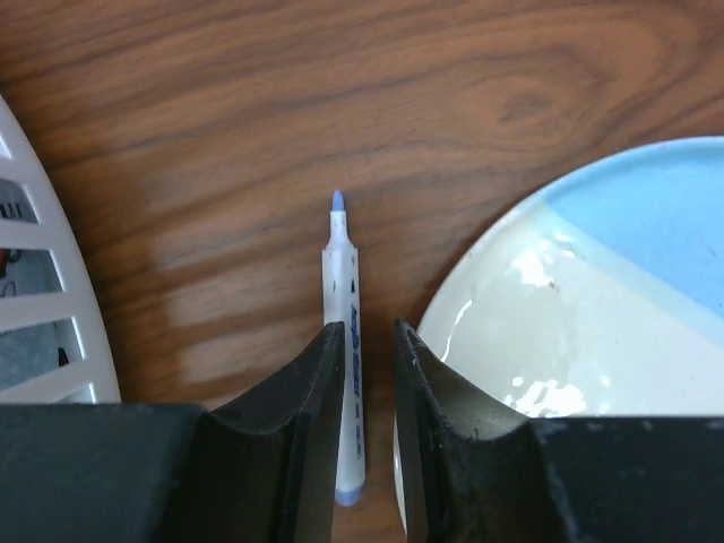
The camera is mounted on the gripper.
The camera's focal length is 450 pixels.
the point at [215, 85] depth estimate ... 159mm.
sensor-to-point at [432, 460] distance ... 63mm.
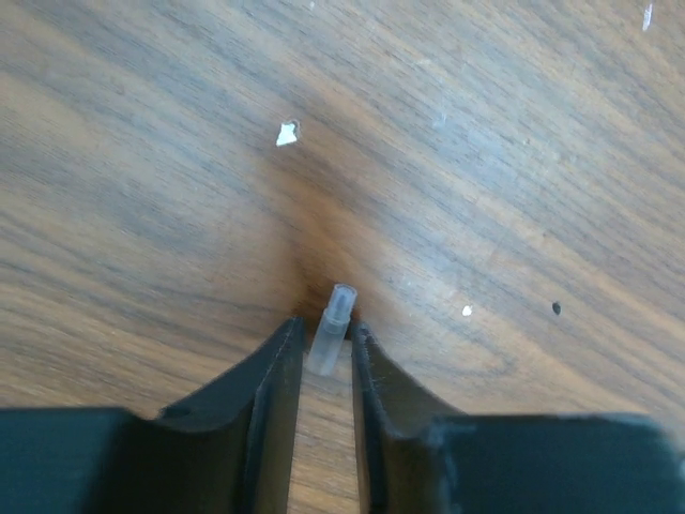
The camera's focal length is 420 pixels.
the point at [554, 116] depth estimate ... 128mm.
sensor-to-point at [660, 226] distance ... 143mm.
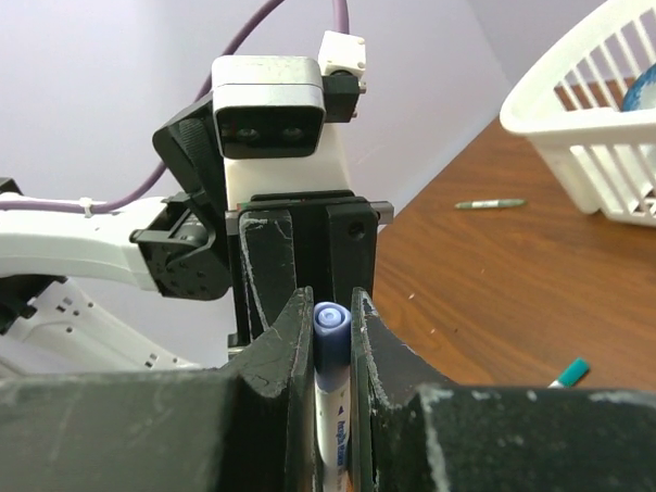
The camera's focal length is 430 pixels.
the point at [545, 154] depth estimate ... 444mm.
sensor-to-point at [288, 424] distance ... 65mm.
